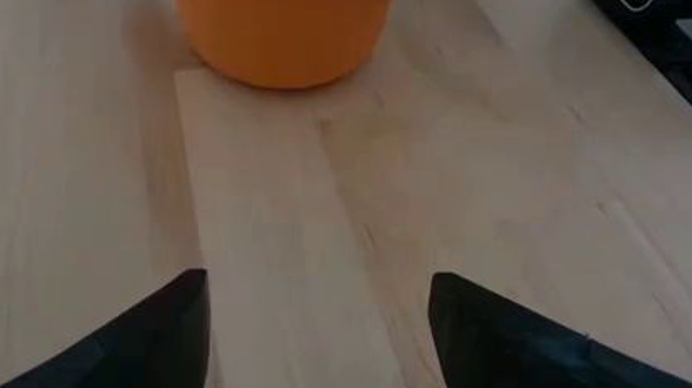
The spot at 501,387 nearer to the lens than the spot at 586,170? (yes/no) yes
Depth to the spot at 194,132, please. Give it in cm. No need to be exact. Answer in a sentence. Looking through the camera, the spot at 194,132 is about 18 cm away.
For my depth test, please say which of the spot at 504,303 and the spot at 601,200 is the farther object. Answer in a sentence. Between the spot at 504,303 and the spot at 601,200, the object deeper in the scene is the spot at 601,200.
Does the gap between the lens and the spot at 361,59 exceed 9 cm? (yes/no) yes
